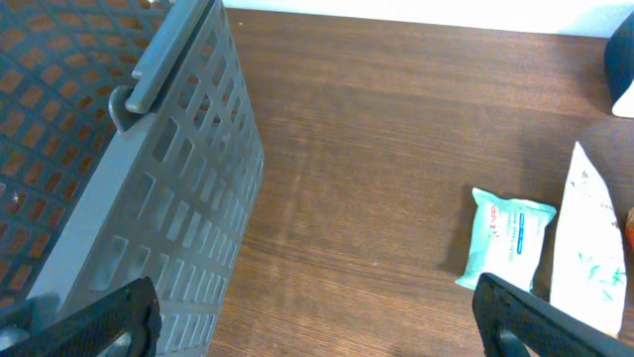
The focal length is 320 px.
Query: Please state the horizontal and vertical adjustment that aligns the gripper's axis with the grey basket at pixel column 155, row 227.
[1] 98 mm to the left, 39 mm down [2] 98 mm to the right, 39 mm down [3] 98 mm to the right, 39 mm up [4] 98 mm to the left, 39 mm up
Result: [1] 98 mm to the left, 39 mm down
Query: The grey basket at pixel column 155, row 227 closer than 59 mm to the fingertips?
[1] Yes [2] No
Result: [2] No
